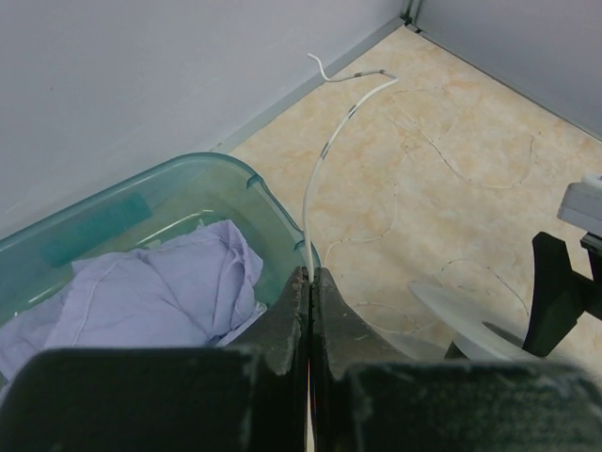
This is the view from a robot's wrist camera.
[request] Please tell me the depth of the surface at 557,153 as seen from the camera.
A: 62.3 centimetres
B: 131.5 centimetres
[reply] A
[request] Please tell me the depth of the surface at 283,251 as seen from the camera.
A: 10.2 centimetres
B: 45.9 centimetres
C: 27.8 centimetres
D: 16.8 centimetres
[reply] B
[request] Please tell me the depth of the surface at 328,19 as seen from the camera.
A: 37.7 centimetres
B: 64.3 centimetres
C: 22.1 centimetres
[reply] B
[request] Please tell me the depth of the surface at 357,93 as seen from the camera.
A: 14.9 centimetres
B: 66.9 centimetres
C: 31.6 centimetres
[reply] B
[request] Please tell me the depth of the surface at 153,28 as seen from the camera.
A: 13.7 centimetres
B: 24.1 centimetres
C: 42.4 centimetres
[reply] C
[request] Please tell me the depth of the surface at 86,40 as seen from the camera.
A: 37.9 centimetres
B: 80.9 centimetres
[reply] A
